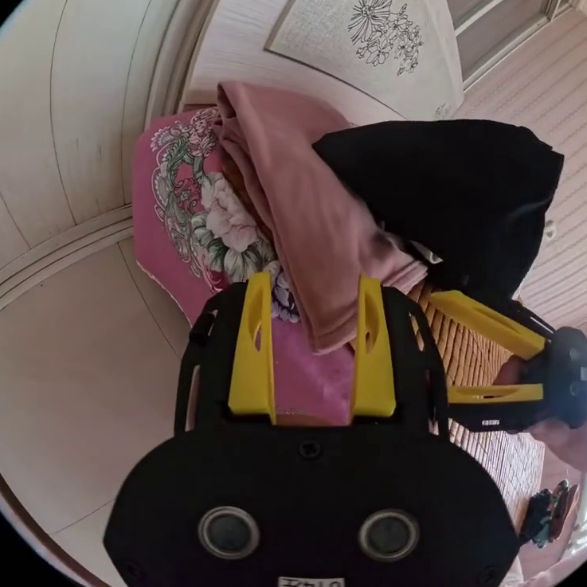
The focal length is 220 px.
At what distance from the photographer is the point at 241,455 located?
4.8 cm

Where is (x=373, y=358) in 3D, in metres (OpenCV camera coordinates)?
(0.028, 0.023, 0.075)

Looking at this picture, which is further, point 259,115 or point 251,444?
point 259,115

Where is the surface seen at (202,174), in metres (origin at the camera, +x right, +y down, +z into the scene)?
(-0.122, -0.151, 0.256)

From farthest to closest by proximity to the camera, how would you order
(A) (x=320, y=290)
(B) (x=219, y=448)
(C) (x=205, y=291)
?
(C) (x=205, y=291) → (A) (x=320, y=290) → (B) (x=219, y=448)

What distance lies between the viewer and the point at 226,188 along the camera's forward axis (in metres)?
0.252

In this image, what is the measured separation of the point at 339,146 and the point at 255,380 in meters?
0.292

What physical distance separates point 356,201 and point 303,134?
124 millimetres

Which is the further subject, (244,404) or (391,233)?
(391,233)

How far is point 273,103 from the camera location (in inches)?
9.84

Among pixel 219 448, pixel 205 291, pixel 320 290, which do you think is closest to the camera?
pixel 219 448

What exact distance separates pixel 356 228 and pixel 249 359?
0.209m

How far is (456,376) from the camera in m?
0.312

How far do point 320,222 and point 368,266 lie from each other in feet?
0.239

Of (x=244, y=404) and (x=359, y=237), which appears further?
(x=359, y=237)

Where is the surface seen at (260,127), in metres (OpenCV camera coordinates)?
(-0.044, -0.195, 0.221)

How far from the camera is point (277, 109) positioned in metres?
0.251

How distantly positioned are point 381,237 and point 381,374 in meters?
0.241

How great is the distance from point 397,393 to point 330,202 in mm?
210

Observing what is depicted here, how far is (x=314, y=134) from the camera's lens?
0.270m

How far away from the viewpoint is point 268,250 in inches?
9.77

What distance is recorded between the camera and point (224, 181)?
0.252 meters

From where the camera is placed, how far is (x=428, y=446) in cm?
4.4
